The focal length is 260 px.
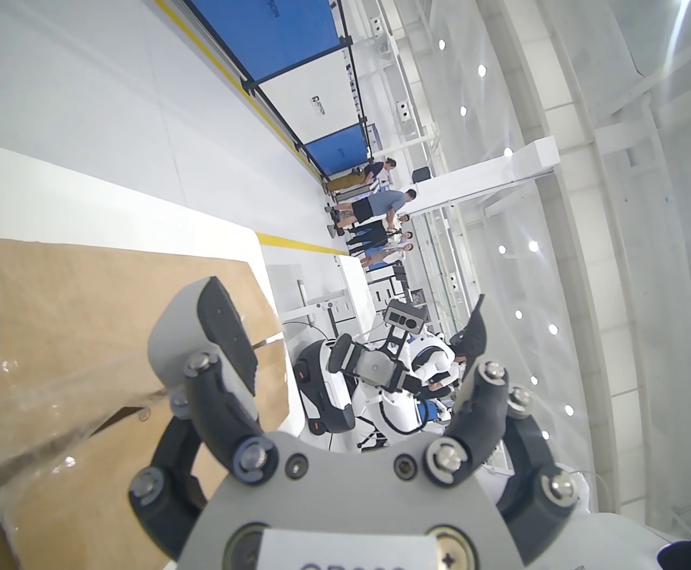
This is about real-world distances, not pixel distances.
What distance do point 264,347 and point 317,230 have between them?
11.958 feet

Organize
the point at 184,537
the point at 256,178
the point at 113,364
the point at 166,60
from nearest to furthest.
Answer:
the point at 184,537, the point at 113,364, the point at 166,60, the point at 256,178

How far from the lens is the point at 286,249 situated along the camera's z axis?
2.59 meters

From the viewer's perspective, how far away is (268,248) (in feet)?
7.25

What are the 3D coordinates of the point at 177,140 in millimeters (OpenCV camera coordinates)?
(-1011, -835, 1427)

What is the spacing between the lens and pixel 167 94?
142.4cm

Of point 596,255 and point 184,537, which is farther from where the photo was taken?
point 596,255

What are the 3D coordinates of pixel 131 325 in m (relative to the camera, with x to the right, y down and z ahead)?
(-0.159, 0.029, 0.178)

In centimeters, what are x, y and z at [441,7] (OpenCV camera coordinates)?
(179.7, -564.3, 479.3)

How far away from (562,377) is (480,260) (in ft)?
9.84

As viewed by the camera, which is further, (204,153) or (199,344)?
(204,153)

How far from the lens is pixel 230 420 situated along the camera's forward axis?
0.07 m

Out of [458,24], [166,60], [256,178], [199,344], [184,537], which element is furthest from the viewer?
[458,24]

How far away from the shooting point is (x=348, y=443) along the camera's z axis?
106.30 inches

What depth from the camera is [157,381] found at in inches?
6.87

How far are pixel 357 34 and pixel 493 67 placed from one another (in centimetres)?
264.6

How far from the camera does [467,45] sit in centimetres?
473.7

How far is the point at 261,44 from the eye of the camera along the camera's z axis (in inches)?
84.10

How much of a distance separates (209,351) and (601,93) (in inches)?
248.51

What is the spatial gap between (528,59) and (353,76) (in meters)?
3.42

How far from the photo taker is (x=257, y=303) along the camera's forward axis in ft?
1.14

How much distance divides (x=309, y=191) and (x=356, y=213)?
102.3 centimetres

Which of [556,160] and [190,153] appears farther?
[556,160]
